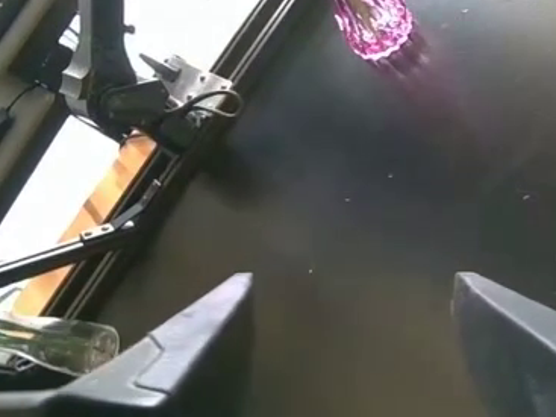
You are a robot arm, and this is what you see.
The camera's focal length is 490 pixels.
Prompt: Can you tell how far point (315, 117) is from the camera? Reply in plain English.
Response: 0.52 m or so.

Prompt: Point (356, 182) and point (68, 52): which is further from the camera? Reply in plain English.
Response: Point (68, 52) is further.

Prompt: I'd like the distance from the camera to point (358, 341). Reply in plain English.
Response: Roughly 0.38 m from the viewpoint.

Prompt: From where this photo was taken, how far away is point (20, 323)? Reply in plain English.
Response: 0.54 m or so.

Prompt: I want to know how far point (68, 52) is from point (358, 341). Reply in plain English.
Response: Straight line: 0.73 m.

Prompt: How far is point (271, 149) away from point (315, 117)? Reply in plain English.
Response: ~0.06 m

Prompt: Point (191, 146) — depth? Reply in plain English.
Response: It's roughly 0.60 m from the lens.

